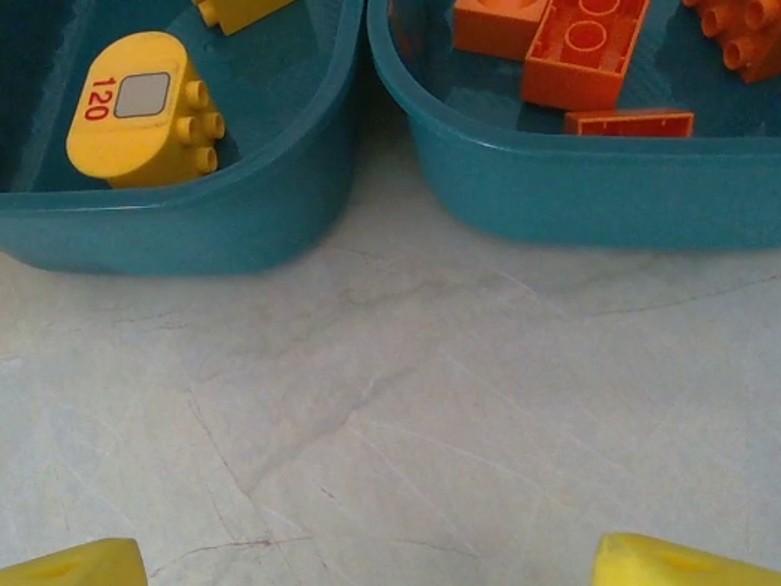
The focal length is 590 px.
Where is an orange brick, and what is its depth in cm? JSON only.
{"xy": [495, 15], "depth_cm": 20.8}
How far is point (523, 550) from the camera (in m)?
0.165
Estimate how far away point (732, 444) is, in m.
0.165
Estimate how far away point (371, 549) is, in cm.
17.1
